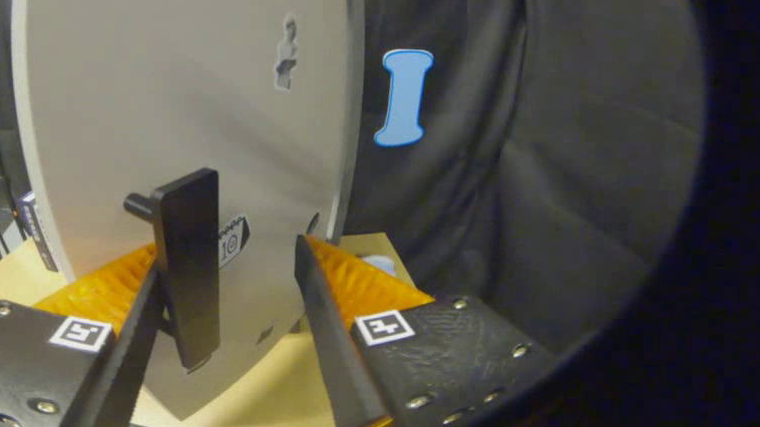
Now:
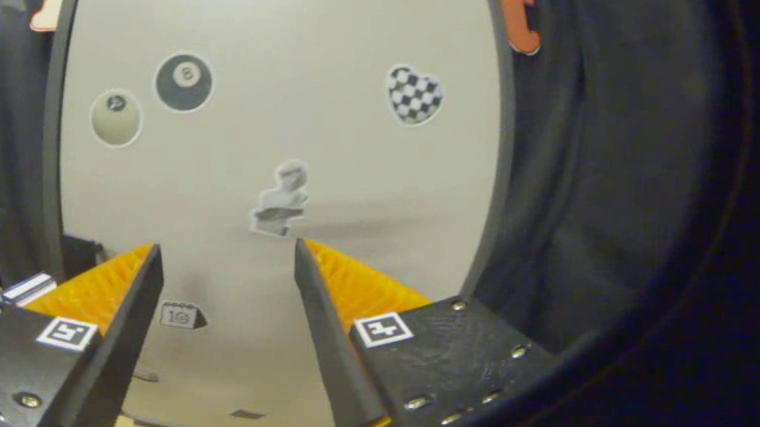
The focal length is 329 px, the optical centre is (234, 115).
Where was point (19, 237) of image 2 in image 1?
hidden
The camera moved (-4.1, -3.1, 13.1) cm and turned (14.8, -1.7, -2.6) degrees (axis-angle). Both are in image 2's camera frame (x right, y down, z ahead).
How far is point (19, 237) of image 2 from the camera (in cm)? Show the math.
Same point in image 1: hidden, so can't triangulate
Depth: about 56.5 cm
